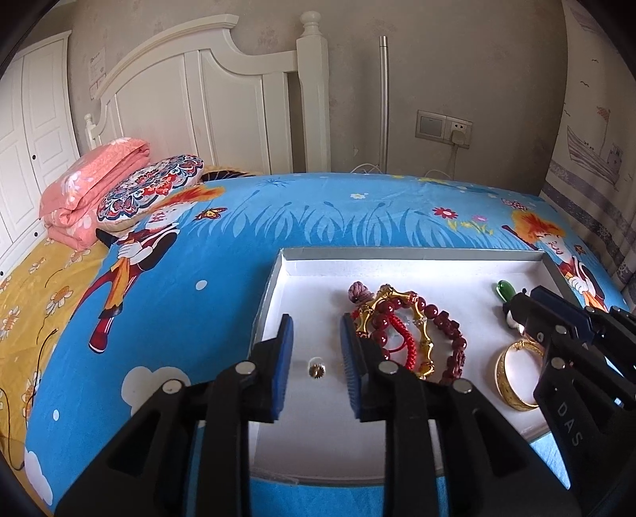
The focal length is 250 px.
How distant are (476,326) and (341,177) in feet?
1.02

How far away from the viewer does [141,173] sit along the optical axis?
602 mm

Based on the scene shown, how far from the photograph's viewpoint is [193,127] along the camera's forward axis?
0.74 metres

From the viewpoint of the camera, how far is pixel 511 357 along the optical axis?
0.14m

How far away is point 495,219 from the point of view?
0.972 feet

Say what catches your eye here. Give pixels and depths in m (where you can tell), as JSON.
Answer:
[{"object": "blue cartoon sheet", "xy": [318, 215], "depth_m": 0.305}, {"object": "shallow white tray", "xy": [302, 263], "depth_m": 0.209}, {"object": "white headboard", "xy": [199, 100], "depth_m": 0.664}, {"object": "small gold ear stud", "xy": [317, 371]}, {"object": "folded pink quilt", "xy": [92, 179]}, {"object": "gold bamboo bangle", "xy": [426, 346]}]

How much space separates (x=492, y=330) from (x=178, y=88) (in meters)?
1.09

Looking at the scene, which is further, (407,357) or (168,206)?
(168,206)

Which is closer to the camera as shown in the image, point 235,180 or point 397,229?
point 397,229

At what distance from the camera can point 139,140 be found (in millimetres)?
778

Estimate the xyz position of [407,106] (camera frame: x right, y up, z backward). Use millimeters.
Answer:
(261, 450, -574)

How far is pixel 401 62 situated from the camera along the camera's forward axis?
1.605 ft

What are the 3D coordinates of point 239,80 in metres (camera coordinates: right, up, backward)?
(-0.247, 0.576, -0.598)

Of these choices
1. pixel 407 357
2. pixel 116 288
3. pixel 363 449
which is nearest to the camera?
pixel 363 449

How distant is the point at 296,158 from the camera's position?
2.457 feet

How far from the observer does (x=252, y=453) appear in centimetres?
10.8

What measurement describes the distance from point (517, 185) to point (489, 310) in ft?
2.36

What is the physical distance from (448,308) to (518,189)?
75.0 centimetres
